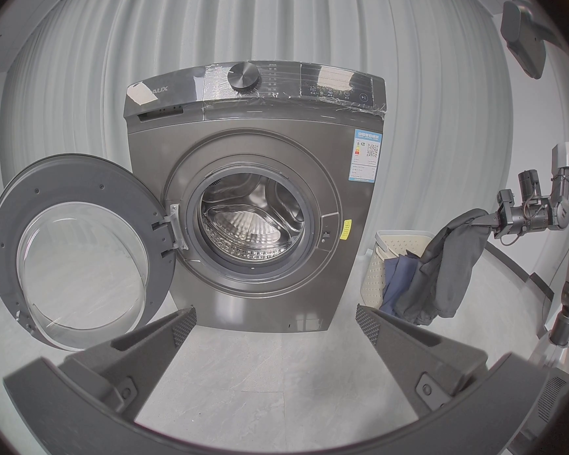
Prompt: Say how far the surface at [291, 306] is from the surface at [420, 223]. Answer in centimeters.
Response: 120.9 centimetres

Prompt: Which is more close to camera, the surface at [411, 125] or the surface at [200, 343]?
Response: The surface at [200, 343]

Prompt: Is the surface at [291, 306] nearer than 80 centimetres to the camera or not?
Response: Yes

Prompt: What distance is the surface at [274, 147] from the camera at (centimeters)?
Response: 32.5 centimetres

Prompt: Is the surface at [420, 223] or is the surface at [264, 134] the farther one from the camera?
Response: The surface at [420, 223]

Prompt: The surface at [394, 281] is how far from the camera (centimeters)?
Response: 52.3 centimetres

